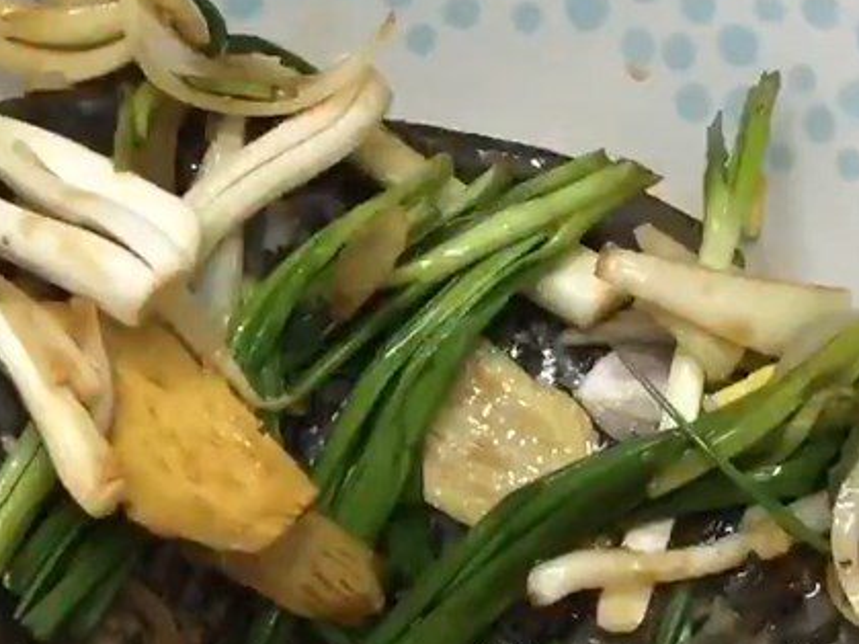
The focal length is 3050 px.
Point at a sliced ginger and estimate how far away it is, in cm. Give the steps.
Location: (197, 450)
Edge pixels: (107, 329), (269, 544)
Apparent span = √((269 - 107)² + (544 - 329)²) = 269 px
True span ≈ 4.1 cm
Distance = focal length · true span / apparent span = 3050 · 4.1 / 269 = 46.5 cm
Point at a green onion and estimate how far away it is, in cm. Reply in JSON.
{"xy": [573, 521], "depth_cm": 48.6}
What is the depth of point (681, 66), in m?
0.536
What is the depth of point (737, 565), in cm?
49.2
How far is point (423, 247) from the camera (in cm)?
50.4
